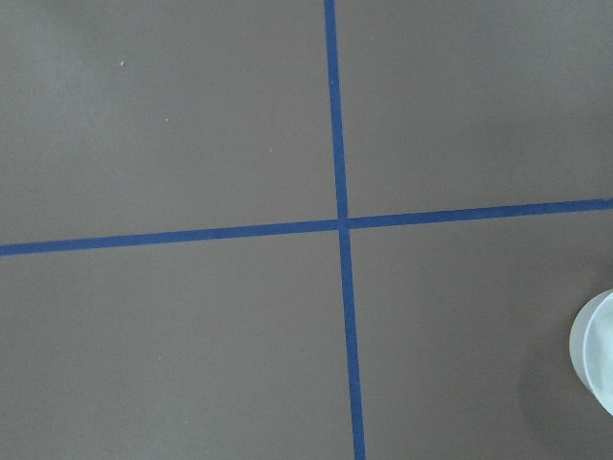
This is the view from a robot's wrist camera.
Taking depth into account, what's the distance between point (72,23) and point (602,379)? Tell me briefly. Approximately 22.9 in.
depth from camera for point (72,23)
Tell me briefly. The camera is 16.8 in from point (72,23).
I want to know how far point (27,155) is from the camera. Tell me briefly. I'd estimate 16.7 in.
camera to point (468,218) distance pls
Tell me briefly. 15.7 in or so.
